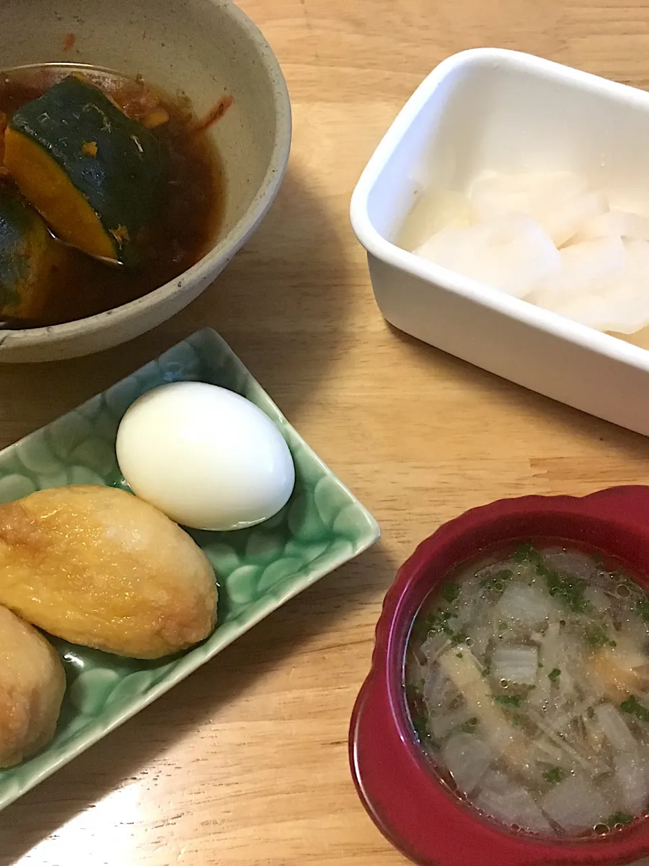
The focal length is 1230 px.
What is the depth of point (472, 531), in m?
0.350
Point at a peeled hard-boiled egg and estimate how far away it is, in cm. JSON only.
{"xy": [205, 457], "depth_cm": 36.8}
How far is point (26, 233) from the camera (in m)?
0.387
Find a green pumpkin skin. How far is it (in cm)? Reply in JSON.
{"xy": [102, 170], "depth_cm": 38.1}
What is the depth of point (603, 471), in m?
0.399
